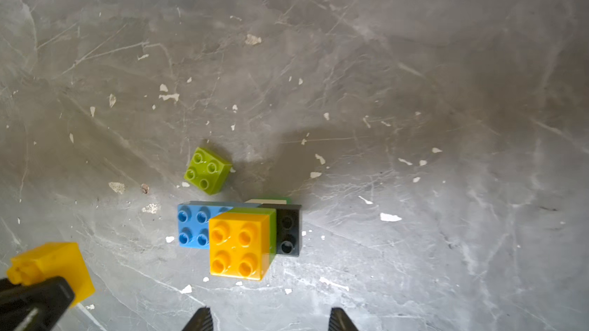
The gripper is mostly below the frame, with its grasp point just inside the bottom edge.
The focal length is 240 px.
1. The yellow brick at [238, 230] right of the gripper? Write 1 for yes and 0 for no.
0
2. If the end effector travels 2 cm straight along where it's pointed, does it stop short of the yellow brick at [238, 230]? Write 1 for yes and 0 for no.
1
